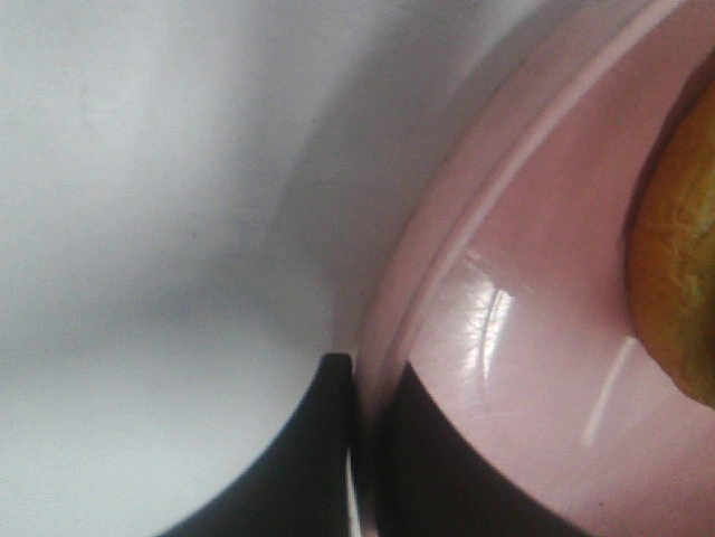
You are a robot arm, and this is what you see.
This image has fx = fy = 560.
Which is nearer to the camera, would you say: the spot at (13, 251) or the burger at (675, 291)? the spot at (13, 251)
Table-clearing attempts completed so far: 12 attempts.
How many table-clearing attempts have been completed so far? 12 attempts have been completed so far.
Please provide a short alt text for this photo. A close view of dark gripper tips at the edge of a glossy pink plate holding a golden-brown item.
Find the distance between the pink plate at (537, 280) and the camera. 13.6 cm
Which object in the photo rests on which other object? A rounded golden-brown item rests on the pink plate.
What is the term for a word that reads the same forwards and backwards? A palindrome
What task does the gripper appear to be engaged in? Gripping a plate's rim
